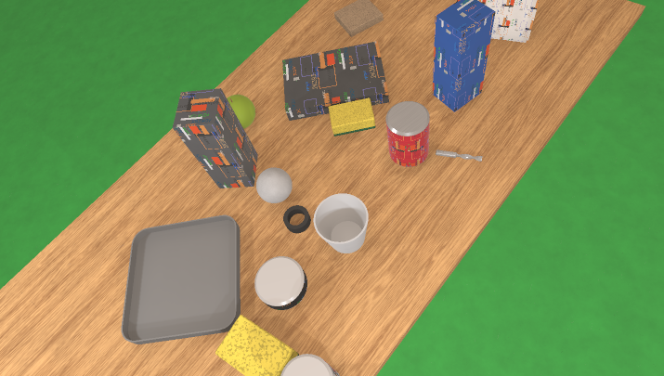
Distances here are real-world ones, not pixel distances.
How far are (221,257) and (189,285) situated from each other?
0.073 m

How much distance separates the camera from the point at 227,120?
0.787 m

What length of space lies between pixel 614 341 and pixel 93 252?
1352mm

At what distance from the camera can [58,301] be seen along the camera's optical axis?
0.857 meters

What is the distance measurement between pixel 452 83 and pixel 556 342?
0.898m

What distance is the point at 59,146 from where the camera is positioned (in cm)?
202.2

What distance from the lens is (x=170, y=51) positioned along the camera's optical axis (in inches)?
86.63

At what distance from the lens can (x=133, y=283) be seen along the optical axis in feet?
2.775

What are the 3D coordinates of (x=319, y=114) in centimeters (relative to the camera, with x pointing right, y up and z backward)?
(-2.5, 15.3, -96.4)

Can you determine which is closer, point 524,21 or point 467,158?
point 467,158

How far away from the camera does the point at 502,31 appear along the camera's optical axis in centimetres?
96.1

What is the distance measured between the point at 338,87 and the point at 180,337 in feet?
1.824

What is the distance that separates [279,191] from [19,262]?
1.473m

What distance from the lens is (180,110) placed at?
75.3 cm

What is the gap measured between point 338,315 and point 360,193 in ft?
0.738

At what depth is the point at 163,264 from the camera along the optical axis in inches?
33.67

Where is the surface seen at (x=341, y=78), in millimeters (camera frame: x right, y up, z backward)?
(19, 228, -961)

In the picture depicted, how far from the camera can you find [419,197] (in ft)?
2.755

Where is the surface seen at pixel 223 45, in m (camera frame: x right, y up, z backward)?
(-0.510, 0.668, -2.157)
